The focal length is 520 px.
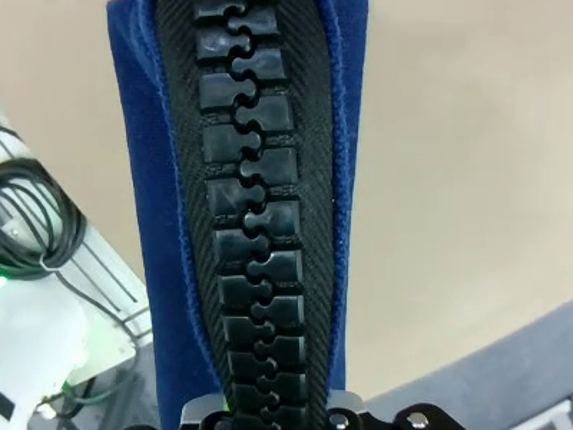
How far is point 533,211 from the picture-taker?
414 millimetres

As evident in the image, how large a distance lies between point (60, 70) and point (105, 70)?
0.124 ft

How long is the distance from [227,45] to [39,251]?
59.5cm

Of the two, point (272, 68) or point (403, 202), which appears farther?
point (403, 202)

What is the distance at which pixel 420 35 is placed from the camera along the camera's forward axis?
353 millimetres

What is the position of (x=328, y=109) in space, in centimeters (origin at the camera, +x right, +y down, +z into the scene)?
(0.6, -1.5, 7.4)

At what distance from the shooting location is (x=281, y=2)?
68 millimetres

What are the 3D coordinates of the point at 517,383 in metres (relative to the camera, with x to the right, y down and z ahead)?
(0.871, 0.623, 1.749)

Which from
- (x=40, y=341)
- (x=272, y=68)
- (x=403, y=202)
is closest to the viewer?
(x=272, y=68)

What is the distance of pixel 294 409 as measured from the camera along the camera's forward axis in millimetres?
85

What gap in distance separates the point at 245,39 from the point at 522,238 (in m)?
0.42

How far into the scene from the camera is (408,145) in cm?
39.2

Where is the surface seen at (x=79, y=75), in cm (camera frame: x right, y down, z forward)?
(-15.9, -10.9, 37.1)

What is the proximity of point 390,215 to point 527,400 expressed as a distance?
5.792ft

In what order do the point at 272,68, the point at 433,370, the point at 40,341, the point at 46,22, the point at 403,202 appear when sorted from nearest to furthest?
the point at 272,68 → the point at 46,22 → the point at 403,202 → the point at 433,370 → the point at 40,341

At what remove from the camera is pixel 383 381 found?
1.648 feet

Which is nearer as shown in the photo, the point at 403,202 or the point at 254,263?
the point at 254,263

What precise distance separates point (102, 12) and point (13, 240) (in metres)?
0.35

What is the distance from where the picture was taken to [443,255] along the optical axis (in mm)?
435

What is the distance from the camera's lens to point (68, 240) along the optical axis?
0.55 meters

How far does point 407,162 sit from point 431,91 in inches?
2.36

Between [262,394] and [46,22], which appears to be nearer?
[262,394]

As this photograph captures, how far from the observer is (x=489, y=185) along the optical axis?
405 mm
